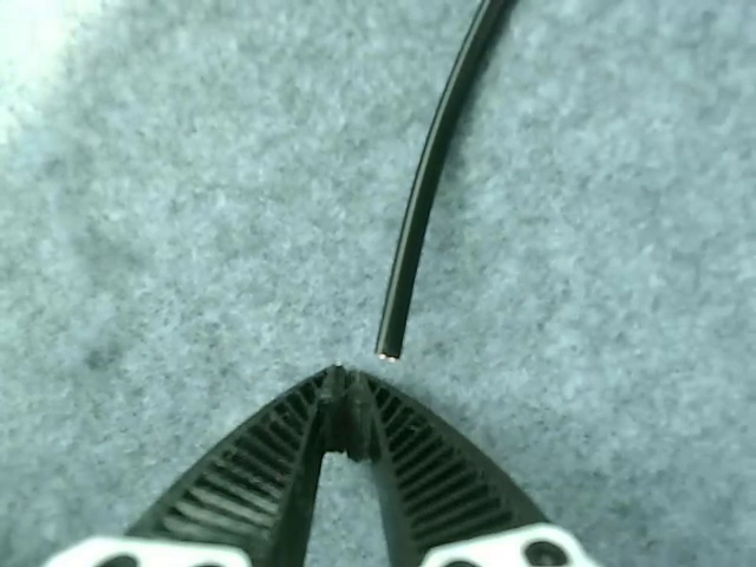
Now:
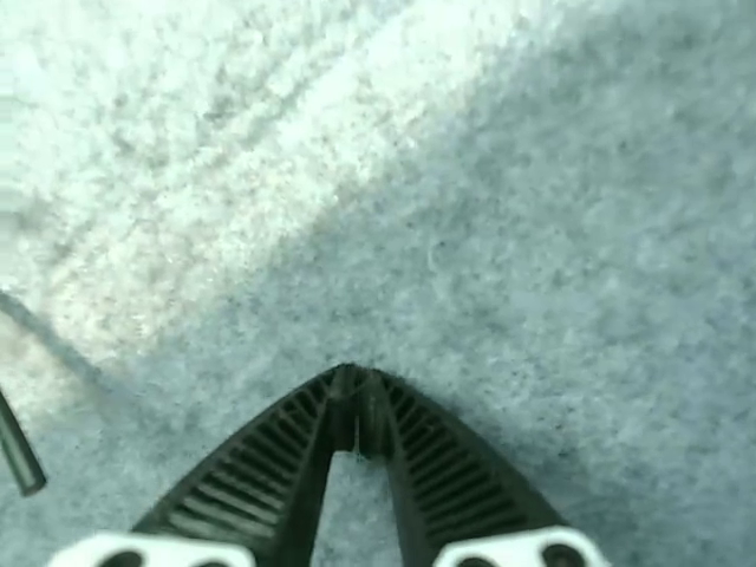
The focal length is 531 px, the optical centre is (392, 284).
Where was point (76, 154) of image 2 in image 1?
out of view
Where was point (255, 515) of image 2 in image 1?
on the gripper
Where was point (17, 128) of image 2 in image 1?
out of view
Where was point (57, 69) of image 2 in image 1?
out of view
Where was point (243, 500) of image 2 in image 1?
on the gripper
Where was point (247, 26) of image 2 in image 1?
out of view
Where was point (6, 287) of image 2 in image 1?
out of view
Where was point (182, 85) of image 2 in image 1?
out of view
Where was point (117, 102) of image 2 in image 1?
out of view
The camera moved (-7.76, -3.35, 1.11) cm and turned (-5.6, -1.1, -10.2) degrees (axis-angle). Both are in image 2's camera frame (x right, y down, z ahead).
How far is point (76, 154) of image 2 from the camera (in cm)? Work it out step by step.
Match in image 1: out of view, so can't triangulate
Depth by eye: about 11.4 cm
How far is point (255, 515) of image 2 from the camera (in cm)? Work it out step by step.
Match in image 1: it moves with the camera, so can't triangulate
Depth by eye: about 8.1 cm
